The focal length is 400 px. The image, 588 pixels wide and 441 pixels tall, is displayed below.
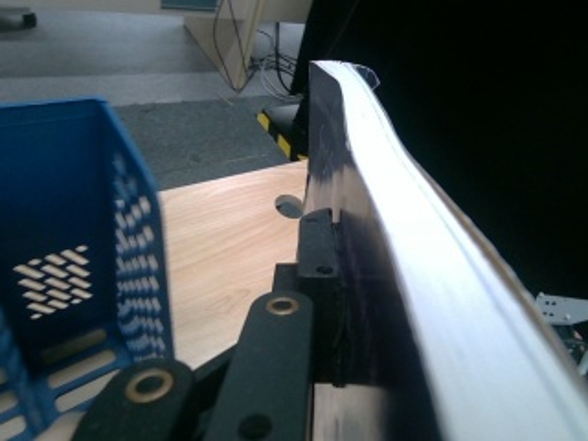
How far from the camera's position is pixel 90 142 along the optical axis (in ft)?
0.831

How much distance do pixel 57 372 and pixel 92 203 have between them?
198 mm

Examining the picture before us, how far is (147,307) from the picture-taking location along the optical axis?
28.9 centimetres

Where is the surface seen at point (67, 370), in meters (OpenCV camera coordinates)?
(-0.214, 0.142, 0.384)

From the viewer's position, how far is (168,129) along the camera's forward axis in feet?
5.093

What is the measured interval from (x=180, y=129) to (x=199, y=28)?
0.693m

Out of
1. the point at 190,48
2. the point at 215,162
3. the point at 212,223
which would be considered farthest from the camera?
the point at 190,48

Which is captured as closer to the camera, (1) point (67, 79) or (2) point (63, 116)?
(2) point (63, 116)

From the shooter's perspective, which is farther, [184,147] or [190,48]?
[190,48]

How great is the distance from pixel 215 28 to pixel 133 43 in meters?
0.464

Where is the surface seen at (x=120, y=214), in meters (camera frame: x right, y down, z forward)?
(-0.119, -0.004, 0.277)

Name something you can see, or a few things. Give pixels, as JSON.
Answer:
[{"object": "magazine", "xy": [432, 276]}]

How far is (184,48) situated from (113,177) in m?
1.923

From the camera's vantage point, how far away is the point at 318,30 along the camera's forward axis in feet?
5.085

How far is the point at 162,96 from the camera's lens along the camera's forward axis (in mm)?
1674

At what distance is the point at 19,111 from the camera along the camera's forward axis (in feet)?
0.714

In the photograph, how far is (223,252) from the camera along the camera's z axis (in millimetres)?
530

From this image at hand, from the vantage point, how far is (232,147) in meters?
1.595
